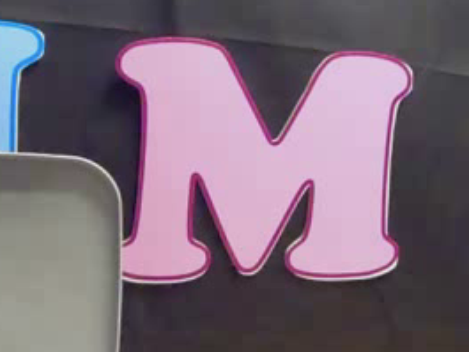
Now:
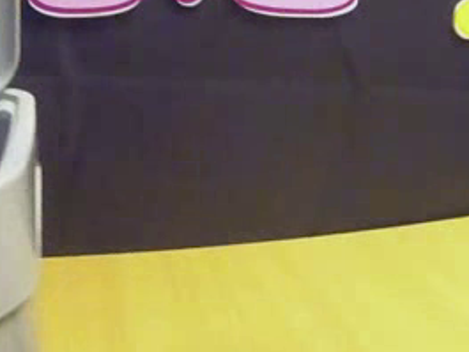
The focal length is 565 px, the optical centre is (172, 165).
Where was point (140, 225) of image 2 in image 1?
out of view
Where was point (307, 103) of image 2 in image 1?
[348, 342]
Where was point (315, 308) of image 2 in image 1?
out of view
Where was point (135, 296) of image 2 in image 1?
out of view
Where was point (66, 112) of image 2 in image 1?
out of view
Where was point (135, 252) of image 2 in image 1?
out of view
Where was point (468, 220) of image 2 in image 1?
out of view
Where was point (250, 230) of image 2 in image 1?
out of view
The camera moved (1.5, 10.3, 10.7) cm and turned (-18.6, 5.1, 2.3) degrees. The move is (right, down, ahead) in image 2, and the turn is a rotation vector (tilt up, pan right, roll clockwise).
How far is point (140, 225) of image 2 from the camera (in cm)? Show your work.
Match in image 1: out of view, so can't triangulate
Depth ≈ 69.2 cm
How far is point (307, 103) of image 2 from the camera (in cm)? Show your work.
Match in image 1: (348, 342)
Lens distortion: too large to triangulate
Depth ≈ 65.0 cm
